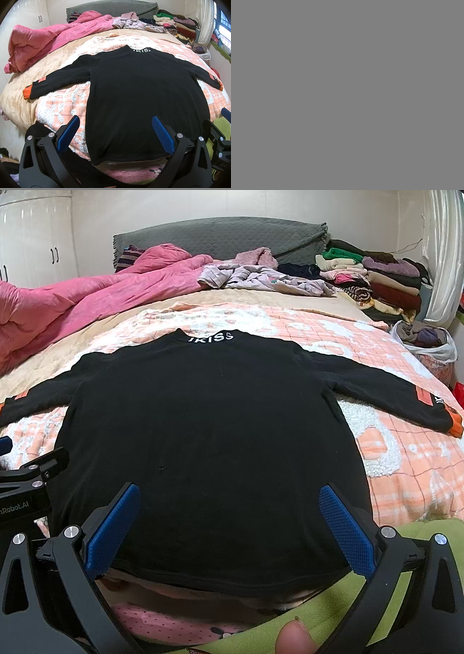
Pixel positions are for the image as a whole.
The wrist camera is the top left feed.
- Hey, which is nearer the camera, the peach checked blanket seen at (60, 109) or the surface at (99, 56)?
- the peach checked blanket seen at (60, 109)
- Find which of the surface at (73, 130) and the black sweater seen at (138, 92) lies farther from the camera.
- the black sweater seen at (138, 92)
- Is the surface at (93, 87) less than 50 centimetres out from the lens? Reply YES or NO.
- YES
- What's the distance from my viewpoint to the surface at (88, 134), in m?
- about 0.18 metres
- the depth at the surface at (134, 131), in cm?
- about 18 centimetres
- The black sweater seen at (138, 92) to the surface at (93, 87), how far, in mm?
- about 120 millimetres
